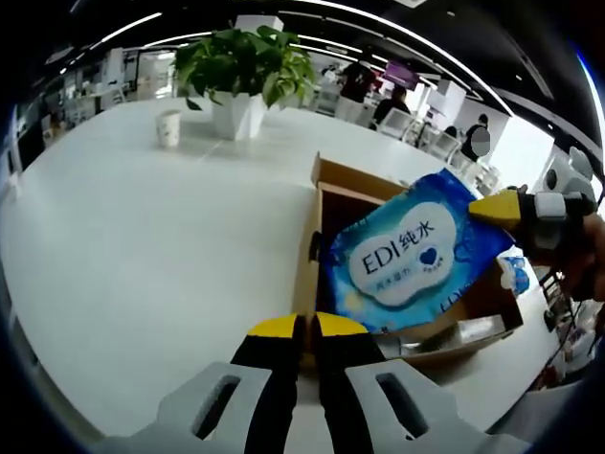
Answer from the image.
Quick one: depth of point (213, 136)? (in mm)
465 mm.
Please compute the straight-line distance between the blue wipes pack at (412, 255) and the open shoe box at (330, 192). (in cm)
10.0 cm.
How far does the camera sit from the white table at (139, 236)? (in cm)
20.7 cm.
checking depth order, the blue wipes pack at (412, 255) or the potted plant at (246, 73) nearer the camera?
The blue wipes pack.
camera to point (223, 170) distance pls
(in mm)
352 mm.
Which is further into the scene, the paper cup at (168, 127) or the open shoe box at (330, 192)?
The paper cup.
